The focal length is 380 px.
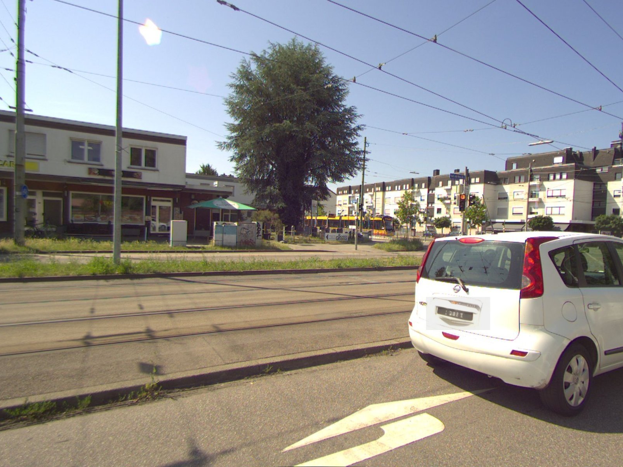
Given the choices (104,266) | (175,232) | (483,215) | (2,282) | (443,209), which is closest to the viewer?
(2,282)

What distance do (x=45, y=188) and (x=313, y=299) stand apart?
25.3 meters

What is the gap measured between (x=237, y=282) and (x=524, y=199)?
62583 mm

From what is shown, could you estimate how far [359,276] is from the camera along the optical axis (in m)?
11.2

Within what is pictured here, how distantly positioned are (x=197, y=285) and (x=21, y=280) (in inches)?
146

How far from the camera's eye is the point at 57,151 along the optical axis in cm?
2335

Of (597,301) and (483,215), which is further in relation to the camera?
(483,215)

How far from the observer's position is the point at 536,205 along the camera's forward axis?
6538 centimetres

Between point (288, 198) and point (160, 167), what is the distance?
47.3 feet

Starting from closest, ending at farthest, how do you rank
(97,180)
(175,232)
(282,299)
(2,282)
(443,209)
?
1. (282,299)
2. (2,282)
3. (175,232)
4. (97,180)
5. (443,209)

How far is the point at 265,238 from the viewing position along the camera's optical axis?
28.5m

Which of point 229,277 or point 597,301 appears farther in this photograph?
point 229,277

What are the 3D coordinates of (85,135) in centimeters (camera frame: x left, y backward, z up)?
(1393, -2402, 582)

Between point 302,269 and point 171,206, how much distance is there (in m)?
19.4

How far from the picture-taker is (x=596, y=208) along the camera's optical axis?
62785mm

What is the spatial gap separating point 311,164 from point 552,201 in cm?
4793

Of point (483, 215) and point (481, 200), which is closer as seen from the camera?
point (483, 215)

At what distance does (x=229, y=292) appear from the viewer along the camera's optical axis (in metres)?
8.03

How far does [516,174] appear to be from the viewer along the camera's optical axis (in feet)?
224

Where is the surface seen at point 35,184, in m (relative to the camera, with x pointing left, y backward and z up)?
(17.35, -24.52, 2.95)

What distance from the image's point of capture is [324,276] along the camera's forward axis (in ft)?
35.3

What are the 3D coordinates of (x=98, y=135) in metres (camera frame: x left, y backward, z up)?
(13.33, -24.34, 5.88)

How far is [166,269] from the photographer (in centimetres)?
1007
